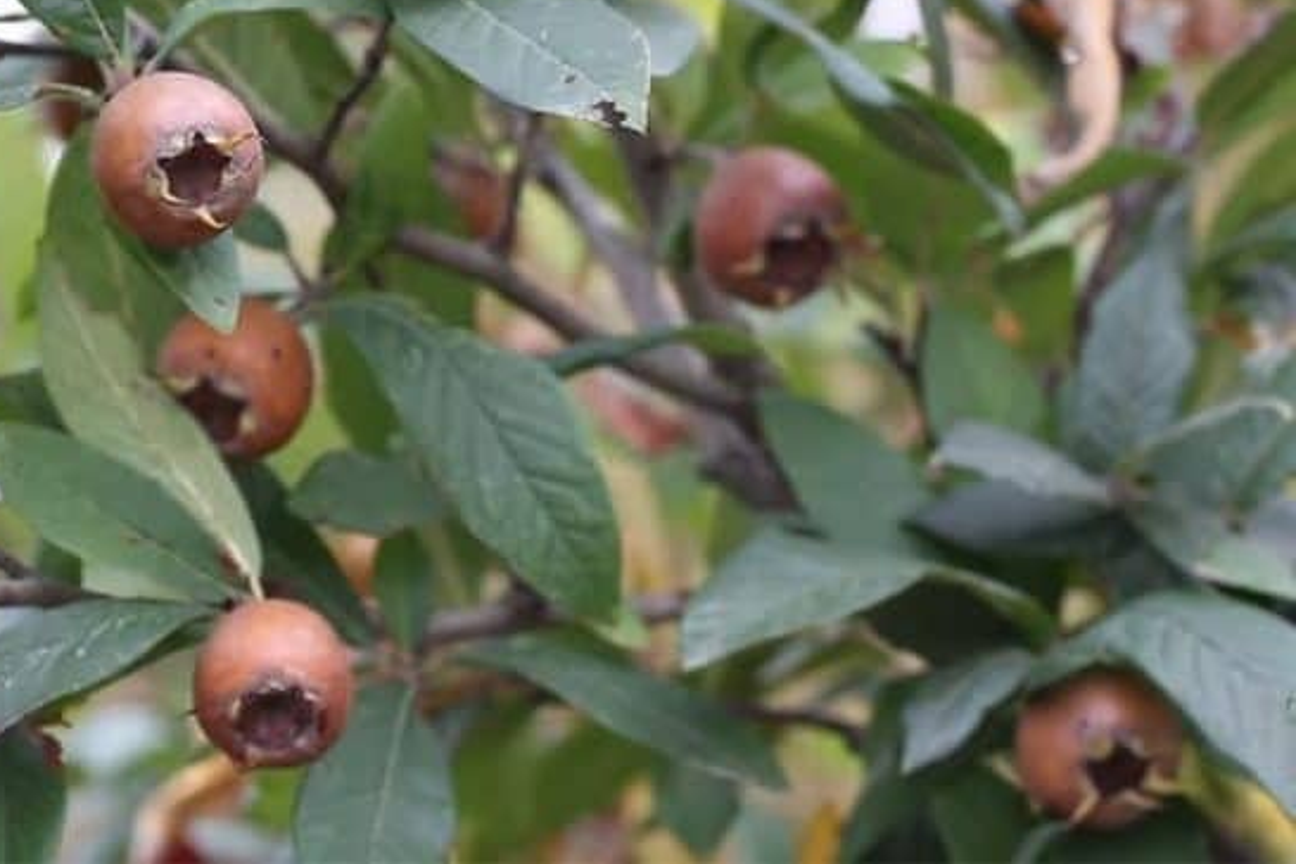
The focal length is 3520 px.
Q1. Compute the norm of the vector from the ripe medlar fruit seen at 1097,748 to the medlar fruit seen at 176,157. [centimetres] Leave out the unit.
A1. 25.1

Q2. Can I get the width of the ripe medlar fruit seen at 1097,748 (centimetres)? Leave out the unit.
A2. 3.5

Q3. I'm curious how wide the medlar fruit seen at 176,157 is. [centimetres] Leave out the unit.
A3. 3.3

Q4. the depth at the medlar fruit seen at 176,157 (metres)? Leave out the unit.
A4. 0.670

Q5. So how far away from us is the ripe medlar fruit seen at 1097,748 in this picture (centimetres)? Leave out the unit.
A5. 76.6

